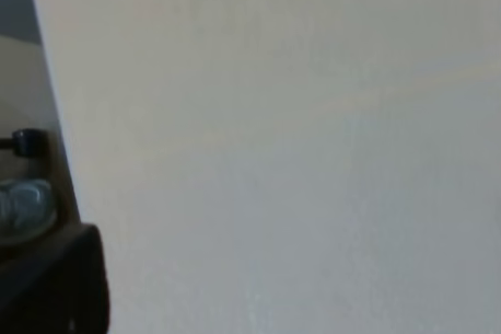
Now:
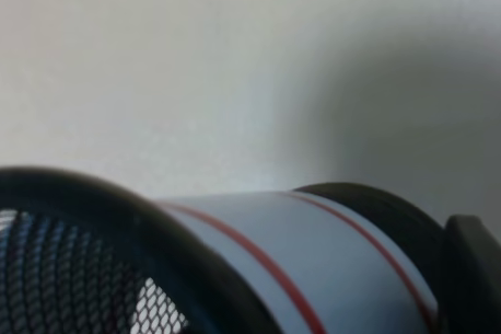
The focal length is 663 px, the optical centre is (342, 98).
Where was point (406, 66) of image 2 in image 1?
out of view
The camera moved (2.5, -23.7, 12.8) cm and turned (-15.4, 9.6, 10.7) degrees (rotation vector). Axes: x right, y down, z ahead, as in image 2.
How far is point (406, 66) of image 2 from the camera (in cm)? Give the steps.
Match in image 1: out of view, so can't triangulate
Depth ≈ 23.4 cm
